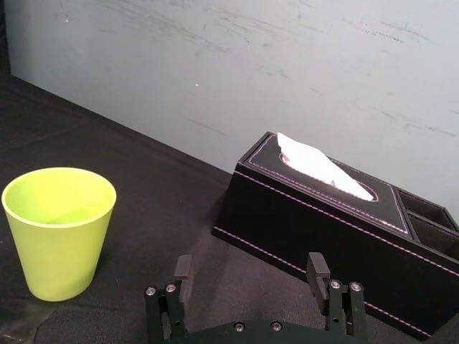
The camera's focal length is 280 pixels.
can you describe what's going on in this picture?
a bright yellow-green cup sits on the left of a dark cloth-covered surface, and a black box with light stitching and a white tissue poking out of the top is on the right. a plain greyish wall or panel runs along behind them. the two dark fingers of a gripper show at the bottom edge.
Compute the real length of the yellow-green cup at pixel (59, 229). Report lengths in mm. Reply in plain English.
Approximately 94 millimeters.
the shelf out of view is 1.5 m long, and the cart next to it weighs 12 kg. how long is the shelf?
1.5 m
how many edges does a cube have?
a cube has 12 edges.
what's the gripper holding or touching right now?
it isn't holding anything, the fingers are open and empty.
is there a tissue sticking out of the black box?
yes, a white tissue is poking out of the top.
